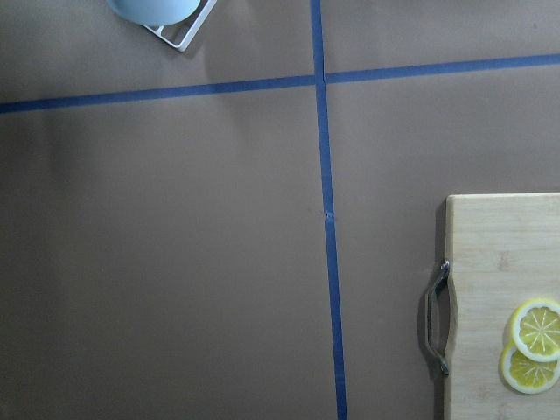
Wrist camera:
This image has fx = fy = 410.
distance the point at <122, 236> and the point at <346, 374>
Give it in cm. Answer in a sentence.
Going straight from the point at <122, 236> to the point at <346, 374> covers 27.5 centimeters.
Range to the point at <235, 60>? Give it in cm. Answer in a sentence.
The point at <235, 60> lies at roughly 40.8 centimeters from the camera.
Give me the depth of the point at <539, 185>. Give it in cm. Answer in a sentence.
The picture puts the point at <539, 185> at a depth of 39.8 centimeters.
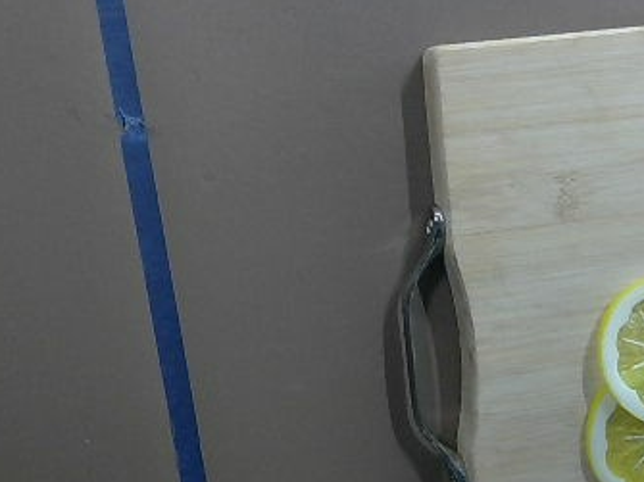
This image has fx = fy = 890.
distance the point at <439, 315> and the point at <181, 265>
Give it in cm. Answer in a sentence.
Going straight from the point at <439, 315> to the point at <181, 265> covers 10.6 centimeters.
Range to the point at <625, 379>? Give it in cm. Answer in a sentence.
The point at <625, 379> lies at roughly 36.1 centimeters from the camera.
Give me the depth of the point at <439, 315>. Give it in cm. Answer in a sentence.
The picture puts the point at <439, 315> at a depth of 36.7 centimeters.
